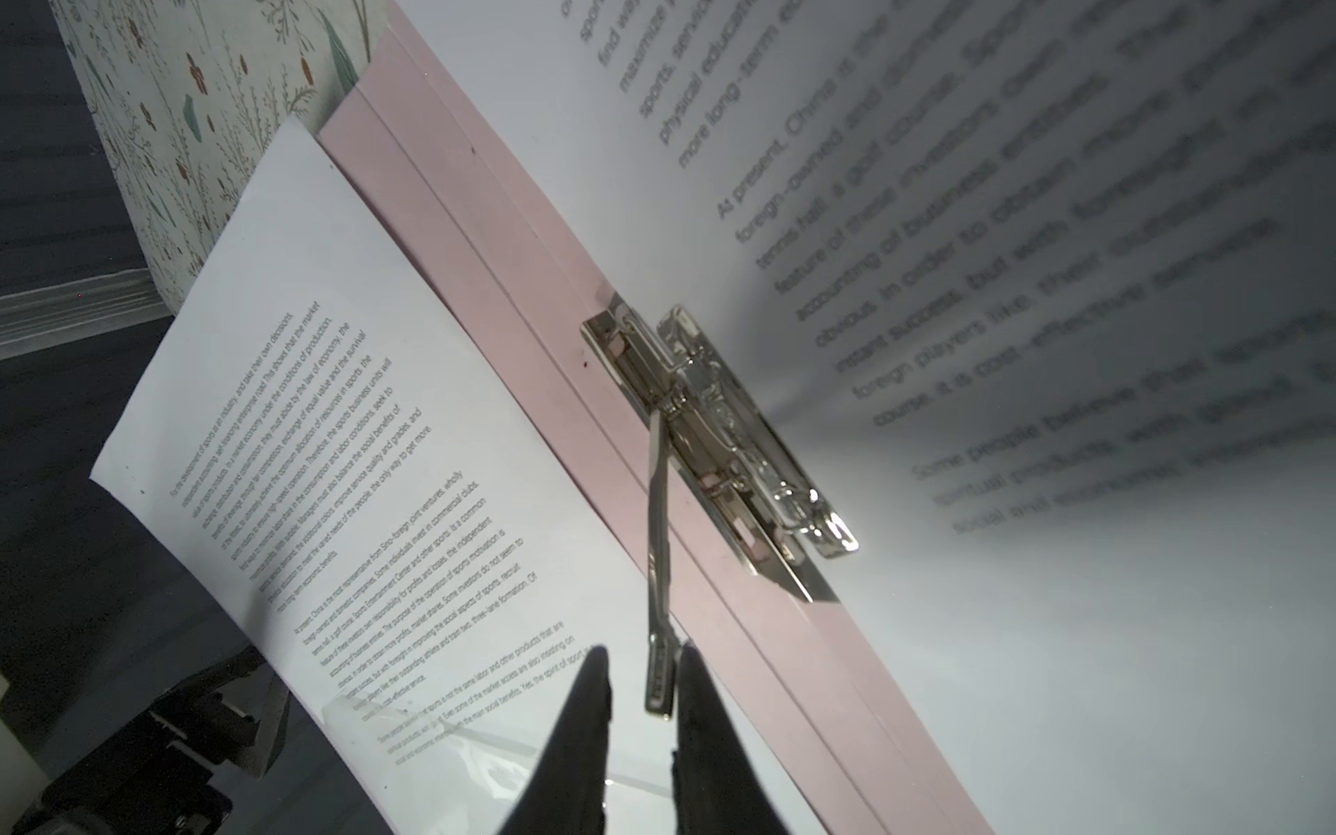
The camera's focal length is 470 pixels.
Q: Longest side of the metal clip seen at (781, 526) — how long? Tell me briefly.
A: The estimated length of the metal clip seen at (781, 526) is 0.095 meters.
